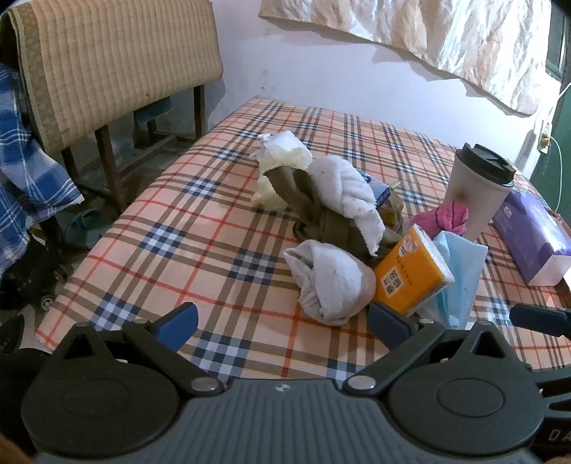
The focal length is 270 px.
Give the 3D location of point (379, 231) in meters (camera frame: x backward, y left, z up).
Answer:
(-0.213, -0.079, 0.011)

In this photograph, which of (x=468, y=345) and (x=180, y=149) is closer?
(x=468, y=345)

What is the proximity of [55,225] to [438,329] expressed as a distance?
91.0 cm

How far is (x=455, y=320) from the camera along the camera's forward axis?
0.185m

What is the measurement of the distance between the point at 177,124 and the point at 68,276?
3.004ft

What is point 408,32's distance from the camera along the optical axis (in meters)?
0.695

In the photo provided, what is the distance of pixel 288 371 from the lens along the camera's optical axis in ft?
0.569

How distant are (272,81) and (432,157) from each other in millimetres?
815

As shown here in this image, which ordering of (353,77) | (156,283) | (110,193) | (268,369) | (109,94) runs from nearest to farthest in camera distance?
1. (268,369)
2. (156,283)
3. (109,94)
4. (110,193)
5. (353,77)

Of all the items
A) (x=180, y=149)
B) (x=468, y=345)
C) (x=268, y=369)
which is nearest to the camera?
(x=468, y=345)

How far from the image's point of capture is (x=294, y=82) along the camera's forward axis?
991 mm

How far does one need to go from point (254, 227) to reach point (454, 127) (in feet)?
3.695

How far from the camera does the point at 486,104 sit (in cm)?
79.5

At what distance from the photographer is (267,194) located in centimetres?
29.7

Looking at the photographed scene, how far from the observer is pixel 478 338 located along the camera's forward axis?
7.2 cm

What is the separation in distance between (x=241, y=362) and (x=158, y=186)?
0.808ft

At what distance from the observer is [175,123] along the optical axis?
1197 mm

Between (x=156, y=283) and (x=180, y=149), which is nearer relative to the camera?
(x=156, y=283)

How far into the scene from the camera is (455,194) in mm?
274

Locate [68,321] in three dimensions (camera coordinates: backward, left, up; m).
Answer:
(-0.170, 0.189, -0.067)

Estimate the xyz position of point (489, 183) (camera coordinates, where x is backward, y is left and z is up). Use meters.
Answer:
(-0.225, -0.225, 0.067)

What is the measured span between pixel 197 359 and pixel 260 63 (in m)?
1.165

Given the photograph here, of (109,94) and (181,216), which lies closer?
(181,216)
